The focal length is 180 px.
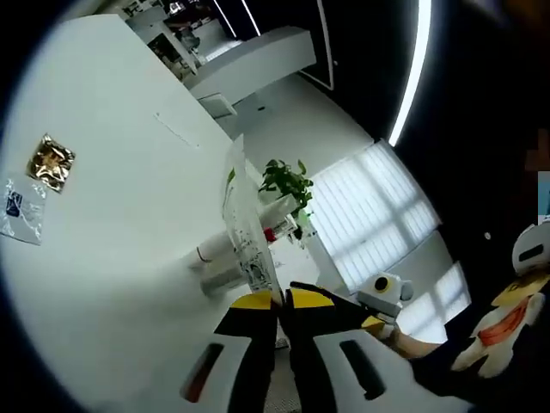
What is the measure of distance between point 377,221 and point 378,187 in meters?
0.51

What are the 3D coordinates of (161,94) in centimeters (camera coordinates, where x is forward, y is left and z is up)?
(43.8, 40.2, 38.3)

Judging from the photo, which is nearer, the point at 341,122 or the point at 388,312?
the point at 388,312

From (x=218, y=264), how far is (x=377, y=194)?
2.62 metres

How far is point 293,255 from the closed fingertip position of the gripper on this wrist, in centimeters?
95.8

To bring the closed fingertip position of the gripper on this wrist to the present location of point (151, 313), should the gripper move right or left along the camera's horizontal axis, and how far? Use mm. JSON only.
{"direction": "left", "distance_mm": 136}

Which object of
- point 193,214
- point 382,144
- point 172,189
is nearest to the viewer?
point 172,189

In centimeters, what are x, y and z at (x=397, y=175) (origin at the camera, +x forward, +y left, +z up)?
(234.1, -181.8, 47.5)

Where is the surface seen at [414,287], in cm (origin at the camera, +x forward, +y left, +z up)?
(186.2, -193.6, -116.7)

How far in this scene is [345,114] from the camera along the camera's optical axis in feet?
9.19

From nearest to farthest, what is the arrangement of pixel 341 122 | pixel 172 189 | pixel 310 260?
pixel 172 189 → pixel 310 260 → pixel 341 122

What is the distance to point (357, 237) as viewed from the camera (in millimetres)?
2314

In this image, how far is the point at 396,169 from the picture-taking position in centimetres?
236.2

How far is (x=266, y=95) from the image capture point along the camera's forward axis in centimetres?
324.8

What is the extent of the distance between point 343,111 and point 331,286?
290.6 centimetres

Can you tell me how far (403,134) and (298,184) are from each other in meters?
2.31

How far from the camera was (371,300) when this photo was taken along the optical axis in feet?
0.77

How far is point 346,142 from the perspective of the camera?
8.748 ft

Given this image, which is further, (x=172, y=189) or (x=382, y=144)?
(x=382, y=144)

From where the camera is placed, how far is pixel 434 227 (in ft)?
6.50

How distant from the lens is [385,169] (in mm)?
2418

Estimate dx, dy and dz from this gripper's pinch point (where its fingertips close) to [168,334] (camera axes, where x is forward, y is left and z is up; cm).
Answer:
(1.1, 12.1, -9.2)

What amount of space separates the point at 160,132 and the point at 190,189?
169 mm

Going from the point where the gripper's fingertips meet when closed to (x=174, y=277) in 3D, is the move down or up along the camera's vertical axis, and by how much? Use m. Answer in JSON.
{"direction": "down", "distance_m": 0.046}

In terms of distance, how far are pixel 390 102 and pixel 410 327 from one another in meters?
3.37

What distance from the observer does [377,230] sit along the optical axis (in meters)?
2.26

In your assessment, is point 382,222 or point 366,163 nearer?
point 382,222
